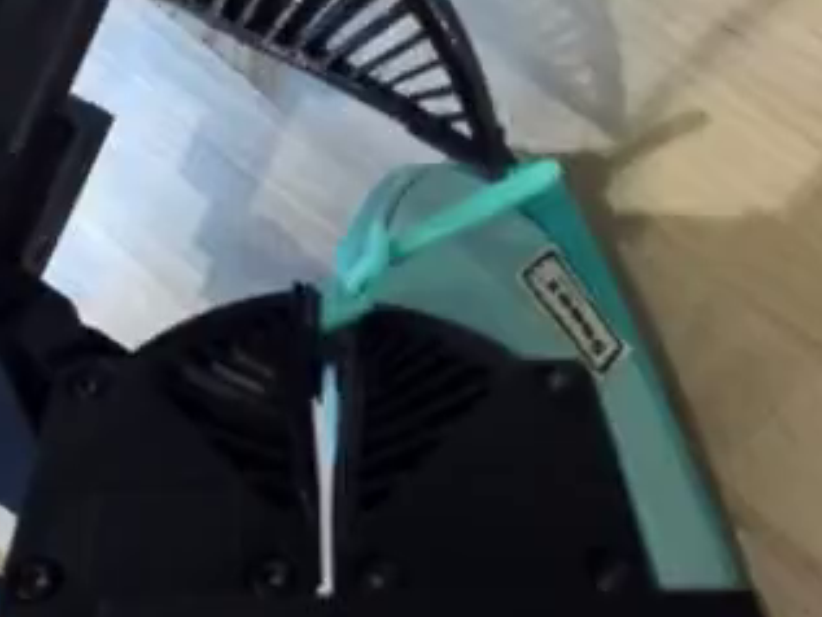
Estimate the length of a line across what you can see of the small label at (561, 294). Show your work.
Physical size ≈ 3.3 cm
Opposite edges: (534, 259), (613, 361)
Apparent size = sqrt((613 - 534)^2 + (361 - 259)^2) = 129 px
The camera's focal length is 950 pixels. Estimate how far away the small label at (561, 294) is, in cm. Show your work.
Distance from the camera = focal length * physical size / apparent size = 950 * 3.3 / 129 = 24.3 cm
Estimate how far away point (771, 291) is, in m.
0.267
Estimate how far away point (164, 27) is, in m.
0.354
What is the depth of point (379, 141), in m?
0.319
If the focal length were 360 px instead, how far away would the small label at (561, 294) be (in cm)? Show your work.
Distance from the camera = focal length * physical size / apparent size = 360 * 3.3 / 129 = 9.2 cm
